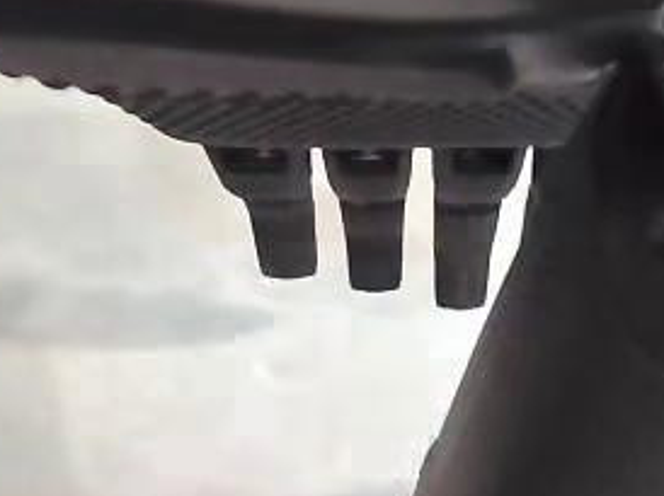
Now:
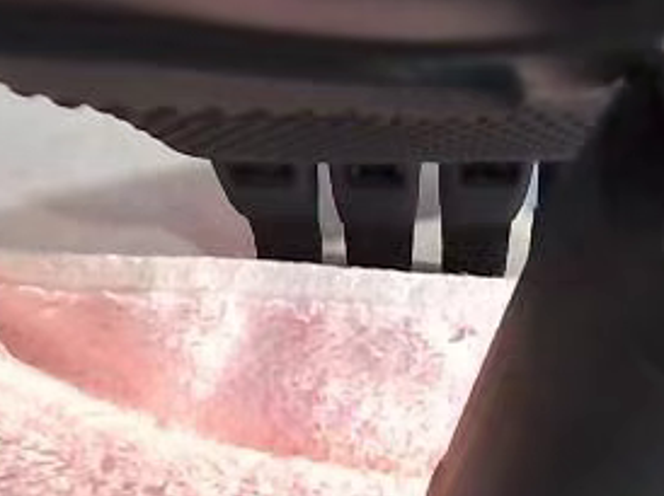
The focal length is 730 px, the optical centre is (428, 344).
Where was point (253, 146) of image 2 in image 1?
on the gripper
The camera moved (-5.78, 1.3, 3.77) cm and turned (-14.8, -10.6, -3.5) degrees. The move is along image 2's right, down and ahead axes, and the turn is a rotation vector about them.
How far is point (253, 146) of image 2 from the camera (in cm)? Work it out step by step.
Match in image 1: it moves with the camera, so can't triangulate
Depth by eye ≈ 5.4 cm
